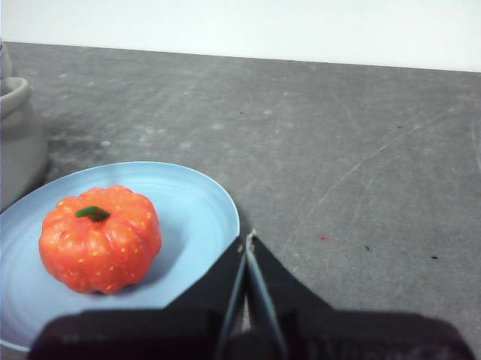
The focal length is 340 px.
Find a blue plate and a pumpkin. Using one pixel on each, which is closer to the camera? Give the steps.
Blue plate: pixel (198, 214), depth ≈ 31.3 cm
Pumpkin: pixel (101, 241), depth ≈ 21.8 cm
Comparison: 21.8 < 31.3
Closer: pumpkin
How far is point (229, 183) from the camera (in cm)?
36.3
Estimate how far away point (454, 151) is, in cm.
41.0
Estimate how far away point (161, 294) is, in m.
0.247
